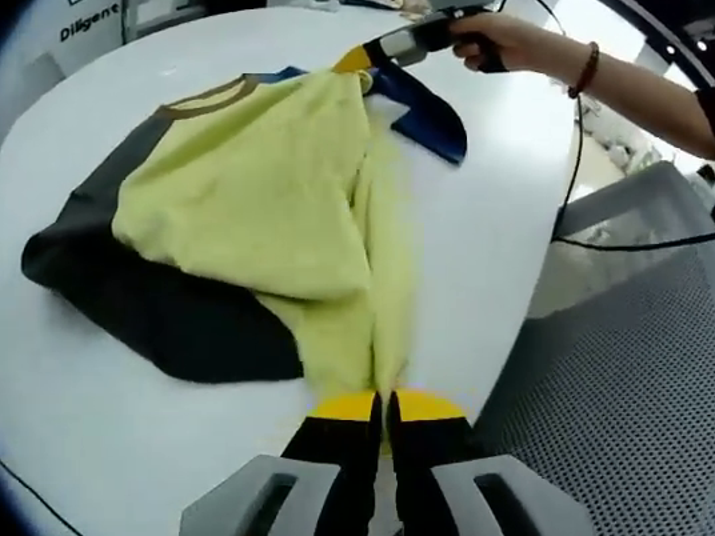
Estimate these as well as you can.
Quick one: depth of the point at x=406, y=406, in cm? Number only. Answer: 9
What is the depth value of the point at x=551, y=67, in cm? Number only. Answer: 16
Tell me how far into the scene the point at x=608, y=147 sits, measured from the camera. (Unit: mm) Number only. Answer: 2711
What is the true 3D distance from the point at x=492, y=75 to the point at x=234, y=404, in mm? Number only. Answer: 899
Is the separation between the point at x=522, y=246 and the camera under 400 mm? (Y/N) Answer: Y
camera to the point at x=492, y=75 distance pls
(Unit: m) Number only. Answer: 0.60
